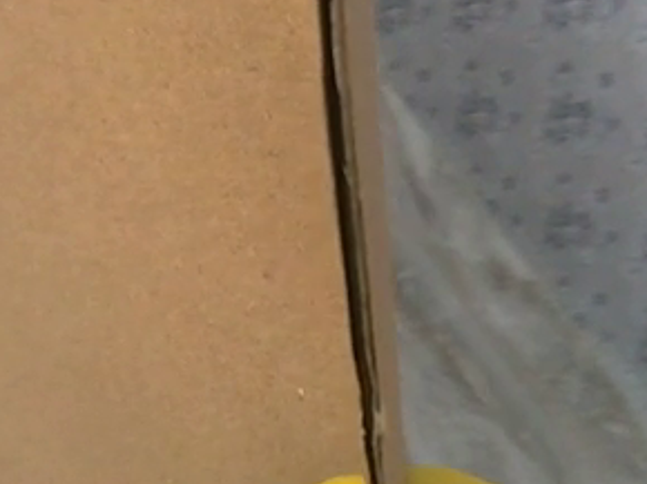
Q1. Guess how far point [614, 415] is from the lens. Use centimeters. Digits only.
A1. 63.2

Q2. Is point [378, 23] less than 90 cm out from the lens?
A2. yes

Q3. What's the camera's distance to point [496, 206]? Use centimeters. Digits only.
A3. 70.1

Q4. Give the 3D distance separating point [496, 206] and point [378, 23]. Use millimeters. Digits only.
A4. 188

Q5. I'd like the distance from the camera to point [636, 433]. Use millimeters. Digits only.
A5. 631

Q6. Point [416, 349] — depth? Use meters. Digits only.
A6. 0.597

